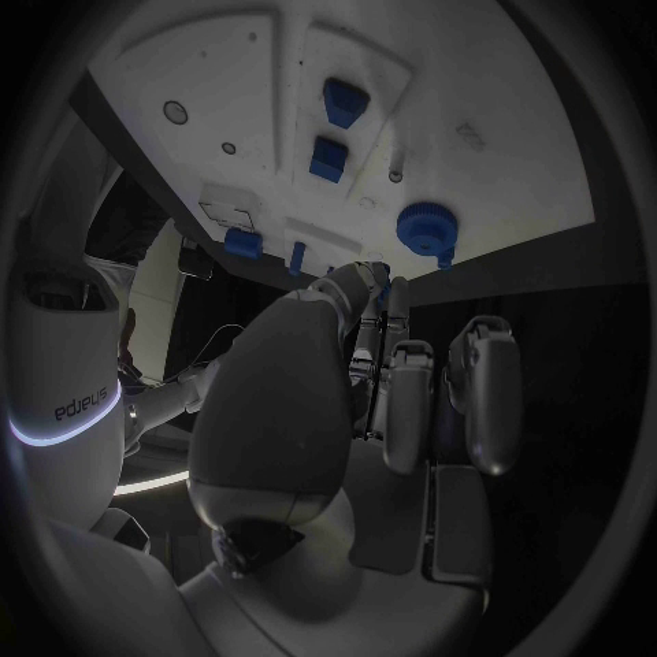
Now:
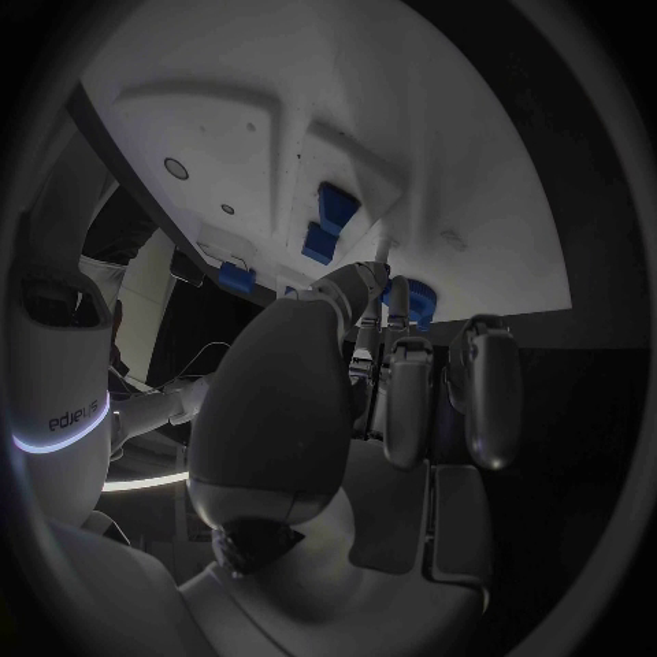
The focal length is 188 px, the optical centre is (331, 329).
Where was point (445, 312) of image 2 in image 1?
[467, 244]
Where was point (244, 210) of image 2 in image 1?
[245, 144]
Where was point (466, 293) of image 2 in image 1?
[488, 213]
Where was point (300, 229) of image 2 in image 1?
[306, 150]
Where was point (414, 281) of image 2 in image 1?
[432, 204]
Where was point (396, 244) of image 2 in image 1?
[410, 153]
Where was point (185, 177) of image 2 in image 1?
[184, 120]
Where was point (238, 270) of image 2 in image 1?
[244, 234]
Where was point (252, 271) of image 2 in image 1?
[258, 236]
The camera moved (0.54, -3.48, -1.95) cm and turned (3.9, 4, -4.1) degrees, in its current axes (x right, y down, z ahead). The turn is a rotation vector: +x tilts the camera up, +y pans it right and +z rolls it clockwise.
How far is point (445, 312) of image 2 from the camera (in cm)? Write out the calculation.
In image 1: (467, 244)
Lens distortion: too large to triangulate
Depth: about 20.2 cm
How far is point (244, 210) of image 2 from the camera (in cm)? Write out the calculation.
In image 1: (245, 144)
Lens distortion: too large to triangulate
Depth: about 13.2 cm
